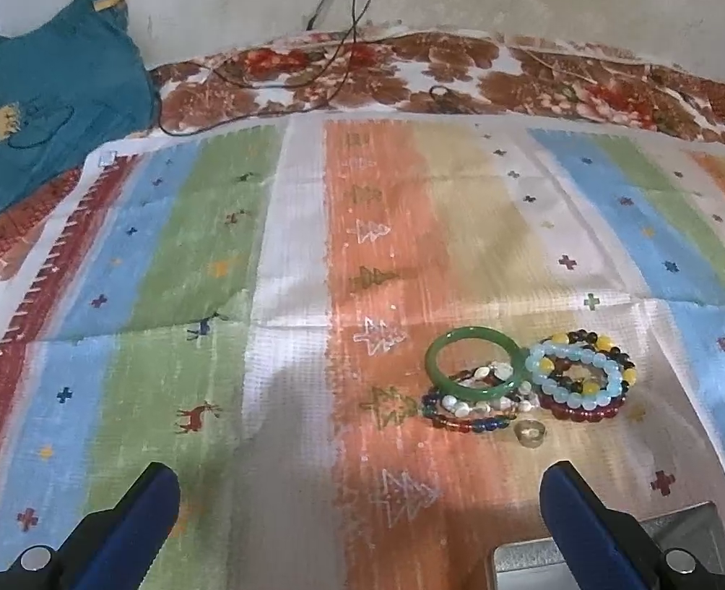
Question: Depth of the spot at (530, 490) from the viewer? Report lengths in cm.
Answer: It's roughly 25.3 cm from the lens.

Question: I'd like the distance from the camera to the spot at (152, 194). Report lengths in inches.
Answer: Looks like 20.8 in.

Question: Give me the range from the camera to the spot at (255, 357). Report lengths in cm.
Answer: 33.1 cm from the camera.

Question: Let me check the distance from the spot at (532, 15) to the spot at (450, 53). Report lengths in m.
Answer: The distance is about 0.246 m.

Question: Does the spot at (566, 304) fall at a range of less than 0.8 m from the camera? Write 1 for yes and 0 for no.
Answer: 1

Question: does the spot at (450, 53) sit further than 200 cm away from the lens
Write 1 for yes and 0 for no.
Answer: 0

